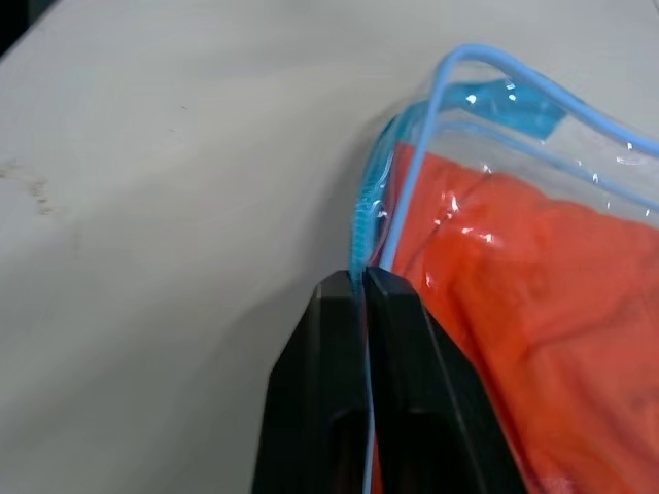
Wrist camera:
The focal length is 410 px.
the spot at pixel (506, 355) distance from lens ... 11 cm
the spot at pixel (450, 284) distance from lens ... 11 cm
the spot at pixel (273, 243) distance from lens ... 12 cm
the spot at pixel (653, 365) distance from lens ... 13 cm
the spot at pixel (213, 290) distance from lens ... 11 cm
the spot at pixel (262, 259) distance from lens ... 12 cm
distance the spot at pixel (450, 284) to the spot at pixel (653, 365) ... 7 cm
